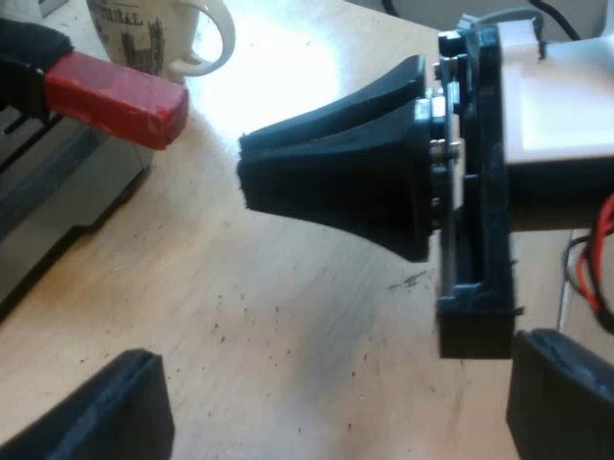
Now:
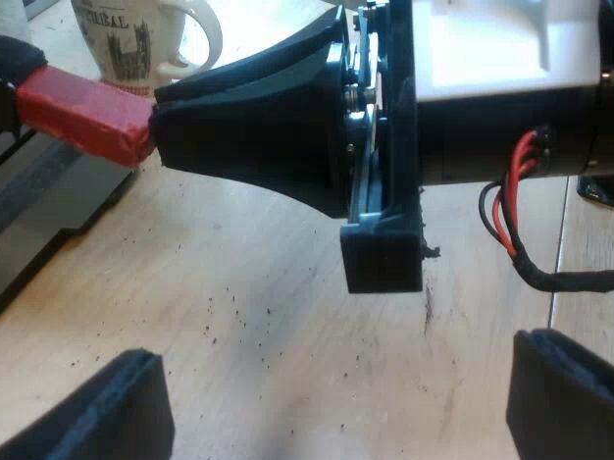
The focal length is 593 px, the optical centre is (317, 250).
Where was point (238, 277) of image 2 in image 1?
[248, 275]
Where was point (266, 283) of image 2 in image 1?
[275, 282]
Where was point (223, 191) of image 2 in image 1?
[233, 190]
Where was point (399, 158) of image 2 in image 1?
moved
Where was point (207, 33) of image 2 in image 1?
[221, 31]
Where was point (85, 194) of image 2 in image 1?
[97, 191]
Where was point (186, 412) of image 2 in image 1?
[194, 409]
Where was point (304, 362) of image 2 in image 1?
[312, 361]
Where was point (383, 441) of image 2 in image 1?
[391, 441]
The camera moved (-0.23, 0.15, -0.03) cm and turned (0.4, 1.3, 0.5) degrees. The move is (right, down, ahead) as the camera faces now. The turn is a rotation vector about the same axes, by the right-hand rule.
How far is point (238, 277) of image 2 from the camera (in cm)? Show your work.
Same point in image 1: (248, 275)
Lens distortion: small
Corrected for the turn = (248, 275) rotated by (-0.4, -1.3, -0.5) degrees = (235, 280)
Disparity in x = 235 - 238 = -3 px, too small to triangulate
Depth ~ 35.2 cm
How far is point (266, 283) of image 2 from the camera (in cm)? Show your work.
Same point in image 1: (275, 282)
Lens distortion: small
Corrected for the turn = (275, 282) rotated by (-0.4, -1.3, -0.5) degrees = (262, 287)
Disparity in x = 262 - 266 = -4 px, too small to triangulate
Depth ~ 35.1 cm
